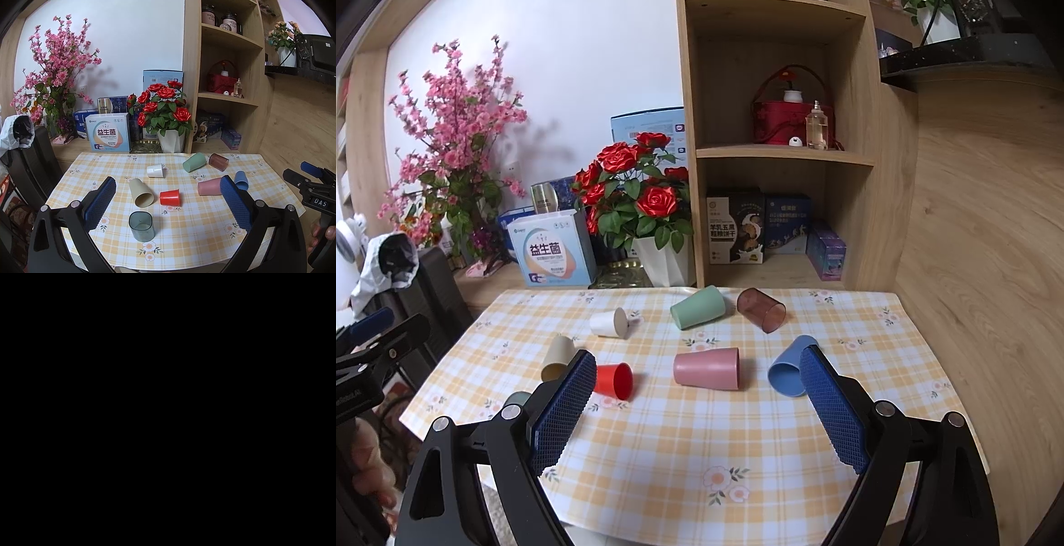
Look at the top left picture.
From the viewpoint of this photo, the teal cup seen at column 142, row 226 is 334 millimetres away.
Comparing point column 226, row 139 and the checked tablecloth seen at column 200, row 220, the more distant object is point column 226, row 139.
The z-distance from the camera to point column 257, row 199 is 426 millimetres.
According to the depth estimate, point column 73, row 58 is 533 millimetres from the camera.
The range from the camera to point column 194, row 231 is 325 millimetres.
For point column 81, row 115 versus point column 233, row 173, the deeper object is point column 81, row 115.
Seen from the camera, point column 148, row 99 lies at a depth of 583 millimetres.
